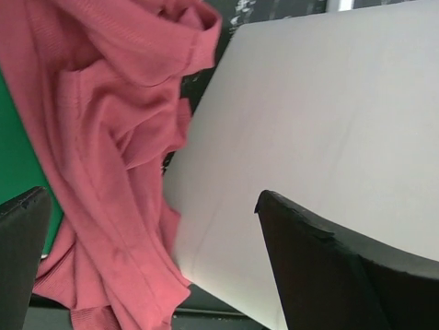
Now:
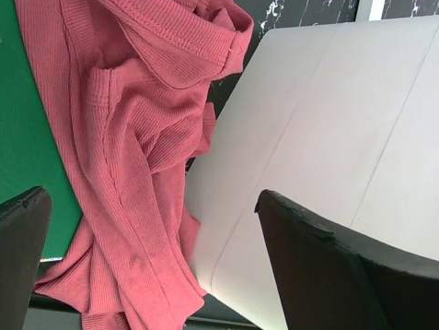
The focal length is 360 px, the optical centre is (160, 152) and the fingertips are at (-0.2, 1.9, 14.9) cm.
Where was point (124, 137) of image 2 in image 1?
[98, 135]
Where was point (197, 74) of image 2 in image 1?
[163, 71]
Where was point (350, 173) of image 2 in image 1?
[318, 159]
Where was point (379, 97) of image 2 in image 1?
[345, 84]
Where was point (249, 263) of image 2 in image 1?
[228, 251]
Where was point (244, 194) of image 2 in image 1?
[221, 185]
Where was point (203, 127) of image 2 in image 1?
[178, 122]
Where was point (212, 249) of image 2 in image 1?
[192, 240]
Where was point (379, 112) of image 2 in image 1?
[345, 100]
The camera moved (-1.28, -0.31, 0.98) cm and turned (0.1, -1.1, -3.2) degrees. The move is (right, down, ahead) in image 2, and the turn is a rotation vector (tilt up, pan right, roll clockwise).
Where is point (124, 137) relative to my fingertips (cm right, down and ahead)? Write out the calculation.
Same point in image 1: (98, 135)
Lens distortion: small
Without the rotation = (98, 135) rotated by (-0.1, 1.1, 3.2) degrees = (106, 132)
Parallax in x = 106 - 124 = -18 px
Pixels from centre = 106 - 160 = -54 px
Depth = (focal length * move right - pixels from centre * move ahead) / parallax = (360 * (-1.28) - (-54) * 0.98) / (-18) = (-460.8 - (-52.92)) / (-18) = -407.88 / (-18) = 22.7 cm
Right of the camera = (x - centre x) * depth / focal length = (124 - 160) * 22.7 / 360 = -2.3 cm
Down from the camera = (y - centre y) * depth / focal length = (137 - 152) * 22.7 / 360 = -0.9 cm
Offset = (right, down, depth) - fingertips = (-2.3, -0.9, 22.7) - (-0.2, 1.9, 14.9) = (-2.1, -2.8, 7.8) cm
If I closed now, would that point be between the fingertips? no
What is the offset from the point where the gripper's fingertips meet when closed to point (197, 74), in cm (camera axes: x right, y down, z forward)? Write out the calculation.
Same point in image 1: (163, 71)
Lens distortion: small
Without the rotation = (163, 71) rotated by (-0.1, 1.1, 3.2) degrees = (174, 72)
Parallax in x = 174 - 197 = -23 px
Pixels from centre = 174 - 160 = 14 px
Depth = (focal length * move right - pixels from centre * move ahead) / parallax = (360 * (-1.28) - 14 * 0.98) / (-23) = (-460.8 - 13.72) / (-23) = -474.52 / (-23) = 20.6 cm
Right of the camera = (x - centre x) * depth / focal length = (197 - 160) * 20.6 / 360 = 2.1 cm
Down from the camera = (y - centre y) * depth / focal length = (74 - 152) * 20.6 / 360 = -4.5 cm
Offset = (right, down, depth) - fingertips = (2.1, -4.5, 20.6) - (-0.2, 1.9, 14.9) = (2.3, -6.4, 5.7) cm
If I closed now, would that point be between the fingertips? no
